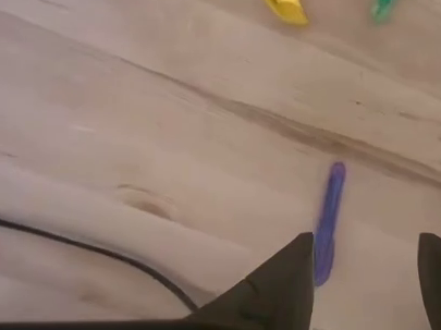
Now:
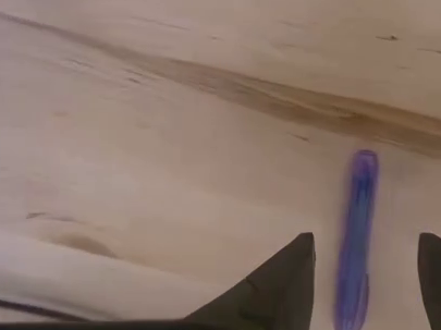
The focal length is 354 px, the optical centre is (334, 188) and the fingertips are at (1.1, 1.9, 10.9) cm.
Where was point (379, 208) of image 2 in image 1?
[343, 198]
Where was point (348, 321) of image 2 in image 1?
[320, 271]
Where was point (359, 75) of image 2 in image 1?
[338, 120]
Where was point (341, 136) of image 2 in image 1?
[325, 153]
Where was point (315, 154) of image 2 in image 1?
[309, 162]
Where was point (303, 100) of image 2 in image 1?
[306, 131]
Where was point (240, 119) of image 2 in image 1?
[267, 137]
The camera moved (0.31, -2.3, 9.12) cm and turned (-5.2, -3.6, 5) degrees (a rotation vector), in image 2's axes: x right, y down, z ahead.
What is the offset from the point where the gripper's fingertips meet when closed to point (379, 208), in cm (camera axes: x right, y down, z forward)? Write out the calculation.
In image 1: (343, 198)
Lens distortion: small
Corrected for the turn = (343, 198) rotated by (5.2, 3.6, -5) degrees = (365, 164)
Shift in y = 164 − 208 = -44 px
Pixels from centre = 164 − 188 = -24 px
Depth = (focal length × move down − pixels from centre × move ahead) ÷ shift = (354 × (-2.3) − (-24) × 9.12) ÷ (-44) = (-814.2 − (-218.88)) ÷ (-44) = -595.32 ÷ (-44) = 13.5 cm
Right of the camera = (x − centre x) × depth ÷ focal length = (379 − 334) × 13.5 ÷ 354 = 1.7 cm
Down from the camera = (y − centre y) × depth ÷ focal length = (208 − 188) × 13.5 ÷ 354 = 0.8 cm
From the fingertips = (right, down, depth) − fingertips = (1.7, 0.8, 13.5) − (1.1, 1.9, 10.9) = (0.6, -1.1, 2.6) cm
Would the fingertips close on that exact spot? no
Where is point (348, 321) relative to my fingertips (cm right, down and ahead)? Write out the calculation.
In image 1: (320, 271)
Lens distortion: small
Corrected for the turn = (320, 271) rotated by (5.2, 3.6, -5) degrees = (348, 238)
Shift in y = 238 − 321 = -83 px
Pixels from centre = 238 − 188 = 50 px
Depth = (focal length × move down − pixels from centre × move ahead) ÷ shift = (354 × (-2.3) − 50 × 9.12) ÷ (-83) = (-814.2 − 456) ÷ (-83) = -1270.2 ÷ (-83) = 15.3 cm
Right of the camera = (x − centre x) × depth ÷ focal length = (348 − 334) × 15.3 ÷ 354 = 0.6 cm
Down from the camera = (y − centre y) × depth ÷ focal length = (321 − 188) × 15.3 ÷ 354 = 5.7 cm
From the fingertips = (right, down, depth) − fingertips = (0.6, 5.7, 15.3) − (1.1, 1.9, 10.9) = (-0.5, 3.8, 4.4) cm
Would the fingertips close on that exact spot? no
